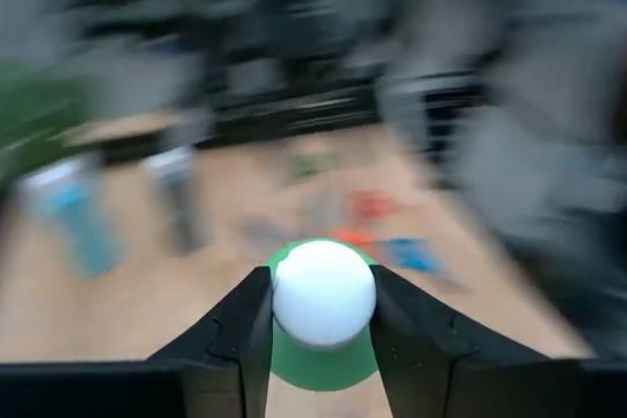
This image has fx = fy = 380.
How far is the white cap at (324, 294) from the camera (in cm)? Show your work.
Actual size ≈ 2.7 cm
Endpoints: (324, 240), (324, 348)
Apparent size = 348 − 240 = 108 px
Depth = focal length × actual size ÷ apparent size = 380 × 2.7 ÷ 108 = 9.5 cm
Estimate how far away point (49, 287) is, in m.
0.52
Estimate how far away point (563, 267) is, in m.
0.60
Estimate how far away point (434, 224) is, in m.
0.61
